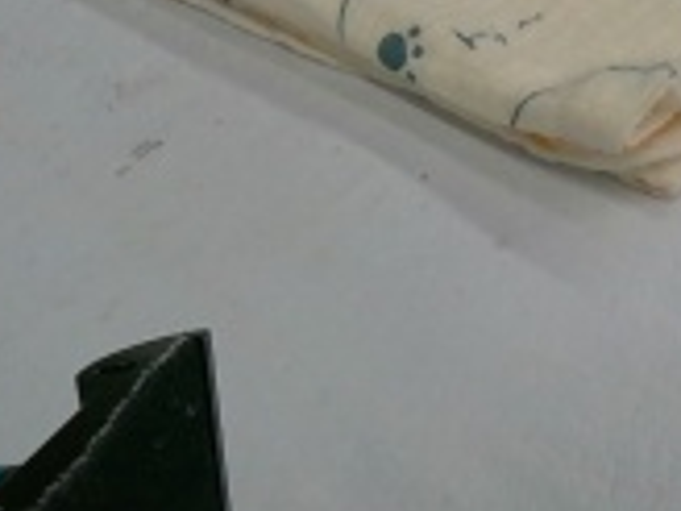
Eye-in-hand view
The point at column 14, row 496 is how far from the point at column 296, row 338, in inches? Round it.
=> 5 in
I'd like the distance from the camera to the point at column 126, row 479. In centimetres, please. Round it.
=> 8 cm
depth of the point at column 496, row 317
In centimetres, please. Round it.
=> 19 cm
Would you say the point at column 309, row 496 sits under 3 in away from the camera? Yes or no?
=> No
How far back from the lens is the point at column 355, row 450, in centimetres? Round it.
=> 18 cm
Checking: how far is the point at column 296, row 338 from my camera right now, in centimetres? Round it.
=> 20 cm
